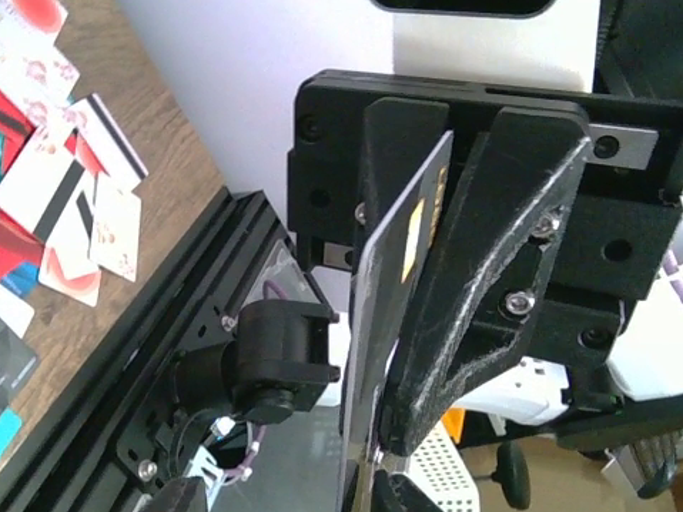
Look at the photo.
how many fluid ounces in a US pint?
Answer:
There are 16 US fluid ounces in a US pint.
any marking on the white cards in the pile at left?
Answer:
Yes, some of them have a dark stripe across them.
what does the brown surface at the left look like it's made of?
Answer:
It looks like wood or a wood-grain laminate.
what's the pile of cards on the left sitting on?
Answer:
a brown wood-look surface
How far does the arm still need to advance before the fingertips are even with the card seen at column 387, row 314? (in metres) Just the number.
Answer:
0.012
Would the tool's pointing direction hit within 0.02 meters of the card seen at column 387, row 314? Write 1 for yes and 0 for no.
Answer:
0
